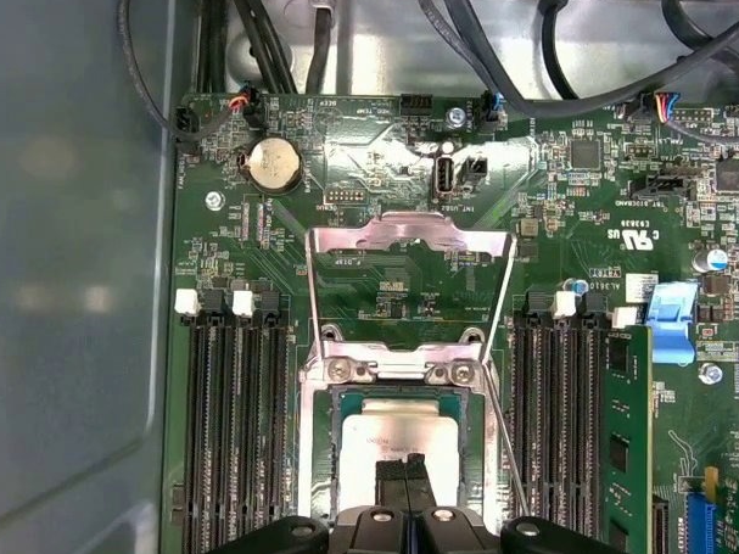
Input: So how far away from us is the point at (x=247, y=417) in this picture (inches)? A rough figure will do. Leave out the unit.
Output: 7
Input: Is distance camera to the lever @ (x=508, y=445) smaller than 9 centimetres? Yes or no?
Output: no
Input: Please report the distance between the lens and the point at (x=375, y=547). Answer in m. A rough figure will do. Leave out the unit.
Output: 0.09
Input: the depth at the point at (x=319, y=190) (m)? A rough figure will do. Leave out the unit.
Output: 0.19
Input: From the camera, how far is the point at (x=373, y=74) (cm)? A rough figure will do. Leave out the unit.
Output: 21
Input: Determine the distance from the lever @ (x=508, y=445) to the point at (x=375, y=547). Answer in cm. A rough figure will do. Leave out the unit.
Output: 10
